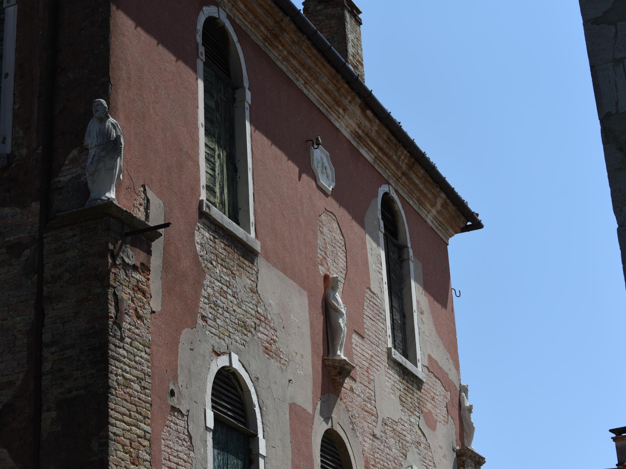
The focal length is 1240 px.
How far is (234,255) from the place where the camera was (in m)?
12.3

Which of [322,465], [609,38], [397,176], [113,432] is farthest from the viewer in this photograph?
[397,176]

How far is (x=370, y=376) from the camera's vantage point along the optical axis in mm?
14954

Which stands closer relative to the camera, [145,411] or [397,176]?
[145,411]

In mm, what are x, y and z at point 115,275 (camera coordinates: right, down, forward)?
(-1611, 333, 10082)

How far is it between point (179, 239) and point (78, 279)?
1450 mm

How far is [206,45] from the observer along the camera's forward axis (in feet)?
42.6

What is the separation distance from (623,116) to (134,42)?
535cm

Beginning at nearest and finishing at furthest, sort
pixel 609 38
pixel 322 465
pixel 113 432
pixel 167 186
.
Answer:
pixel 609 38
pixel 113 432
pixel 167 186
pixel 322 465

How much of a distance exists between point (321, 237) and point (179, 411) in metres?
4.38

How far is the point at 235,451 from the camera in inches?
458

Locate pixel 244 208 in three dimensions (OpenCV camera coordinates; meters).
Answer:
(-0.71, -0.27, 12.86)

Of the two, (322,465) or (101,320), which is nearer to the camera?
(101,320)

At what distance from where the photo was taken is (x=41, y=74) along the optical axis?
437 inches

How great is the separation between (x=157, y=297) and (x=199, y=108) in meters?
2.39

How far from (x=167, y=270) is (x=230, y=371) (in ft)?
4.49

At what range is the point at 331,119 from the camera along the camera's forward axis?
15.8m

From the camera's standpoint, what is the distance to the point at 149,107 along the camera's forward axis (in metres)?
11.4

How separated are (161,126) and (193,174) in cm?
61

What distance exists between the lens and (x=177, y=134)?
11.8 meters

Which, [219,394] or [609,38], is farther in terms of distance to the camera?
[219,394]

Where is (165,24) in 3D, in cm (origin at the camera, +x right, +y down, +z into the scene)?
(-143, -204, 1202)

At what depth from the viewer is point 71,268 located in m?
10.1
